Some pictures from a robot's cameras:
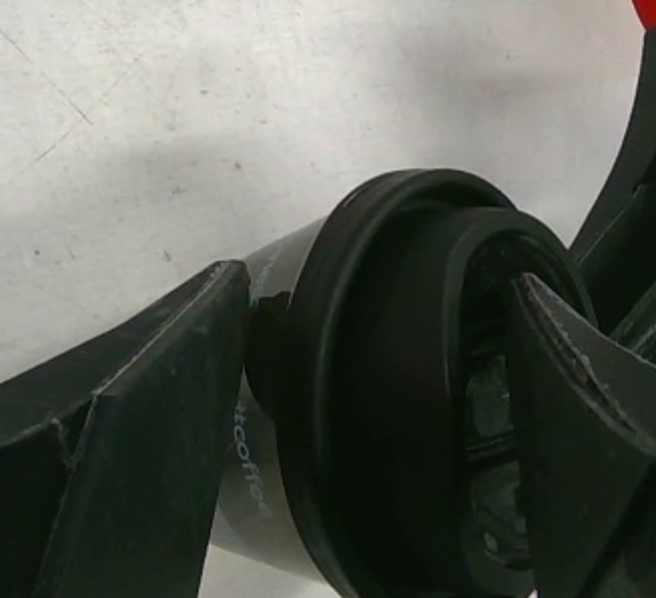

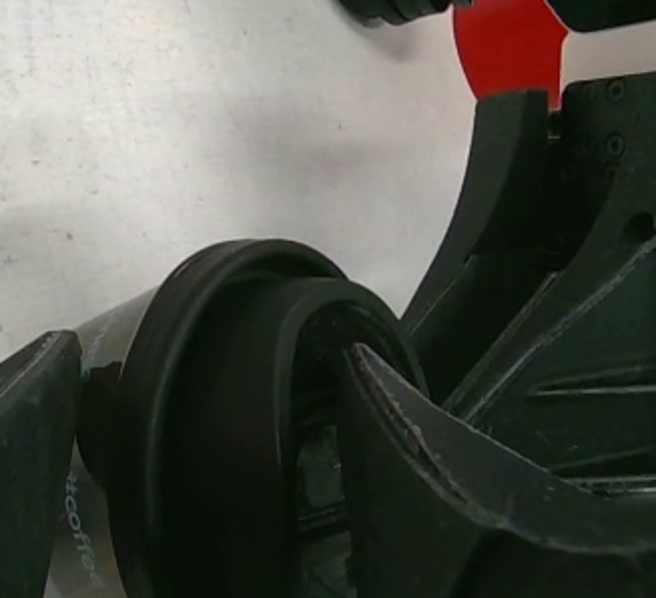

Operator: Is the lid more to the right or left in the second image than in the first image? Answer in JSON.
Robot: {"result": "left"}
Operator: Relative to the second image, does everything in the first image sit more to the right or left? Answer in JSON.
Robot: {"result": "right"}
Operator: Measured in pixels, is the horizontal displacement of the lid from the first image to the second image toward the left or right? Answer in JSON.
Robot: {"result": "left"}
